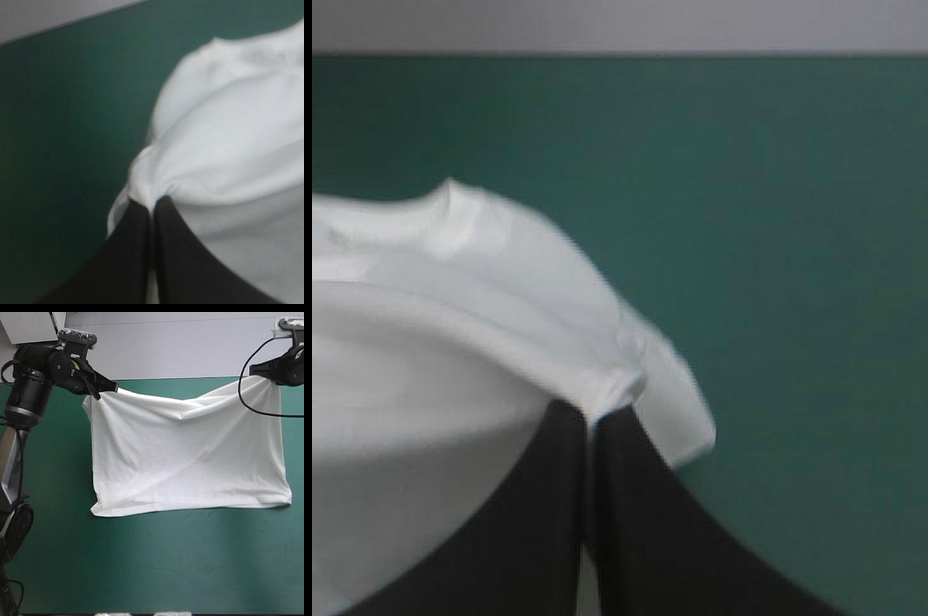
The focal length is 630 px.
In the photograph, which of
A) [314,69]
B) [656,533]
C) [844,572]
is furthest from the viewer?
[314,69]

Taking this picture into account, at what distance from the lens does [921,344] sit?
16.29 inches

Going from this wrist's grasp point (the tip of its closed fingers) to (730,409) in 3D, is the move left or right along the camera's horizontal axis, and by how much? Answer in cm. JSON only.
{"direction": "right", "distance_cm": 7.5}

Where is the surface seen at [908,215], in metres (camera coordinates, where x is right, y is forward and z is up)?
(0.191, 0.435, 0.062)

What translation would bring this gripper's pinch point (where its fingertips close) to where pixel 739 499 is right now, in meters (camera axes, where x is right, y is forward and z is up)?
(0.077, 0.268, -0.088)

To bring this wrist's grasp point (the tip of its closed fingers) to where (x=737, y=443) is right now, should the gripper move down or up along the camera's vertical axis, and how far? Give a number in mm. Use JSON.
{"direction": "down", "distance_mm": 56}

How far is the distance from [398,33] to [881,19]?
36.4cm

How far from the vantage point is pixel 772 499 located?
390 mm

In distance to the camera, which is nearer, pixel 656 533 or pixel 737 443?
pixel 656 533

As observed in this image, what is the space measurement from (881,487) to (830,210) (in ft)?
0.576

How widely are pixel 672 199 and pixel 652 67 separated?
0.113 meters

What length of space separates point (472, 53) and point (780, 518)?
1.296ft

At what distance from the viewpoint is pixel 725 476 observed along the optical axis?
394mm

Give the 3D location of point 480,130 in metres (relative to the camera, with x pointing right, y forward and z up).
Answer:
(-0.102, 0.454, 0.130)

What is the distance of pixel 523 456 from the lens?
0.095 meters

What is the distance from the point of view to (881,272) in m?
0.424

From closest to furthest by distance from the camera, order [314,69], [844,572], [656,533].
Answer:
[656,533] < [844,572] < [314,69]

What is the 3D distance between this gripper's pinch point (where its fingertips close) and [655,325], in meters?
0.294

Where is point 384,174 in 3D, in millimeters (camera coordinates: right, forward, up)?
(-171, 449, 97)

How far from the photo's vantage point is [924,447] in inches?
15.66

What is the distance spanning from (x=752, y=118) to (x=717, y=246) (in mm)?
99

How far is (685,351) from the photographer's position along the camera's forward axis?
16.27 inches

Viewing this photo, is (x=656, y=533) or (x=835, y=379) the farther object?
(x=835, y=379)

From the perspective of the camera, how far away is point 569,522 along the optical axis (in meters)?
0.080

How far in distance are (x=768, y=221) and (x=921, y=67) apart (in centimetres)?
16.5

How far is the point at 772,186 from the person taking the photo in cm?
43.8

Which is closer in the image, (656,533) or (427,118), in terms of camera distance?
(656,533)
